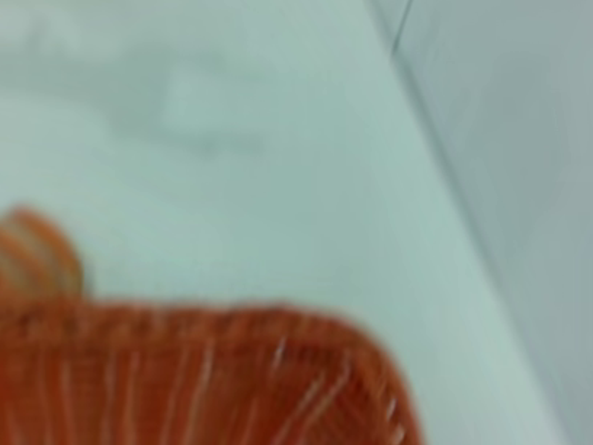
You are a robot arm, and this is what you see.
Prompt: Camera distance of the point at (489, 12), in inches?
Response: 20.2 inches.

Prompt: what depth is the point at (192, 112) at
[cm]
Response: 53.6 centimeters, roughly.

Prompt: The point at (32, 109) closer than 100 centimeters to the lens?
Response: Yep

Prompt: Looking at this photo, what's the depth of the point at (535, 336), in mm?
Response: Looks like 449 millimeters.

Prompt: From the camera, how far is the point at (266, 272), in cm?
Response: The point at (266, 272) sits about 45.5 centimeters away.

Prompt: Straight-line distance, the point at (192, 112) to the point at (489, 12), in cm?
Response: My estimate is 18.4 centimeters.

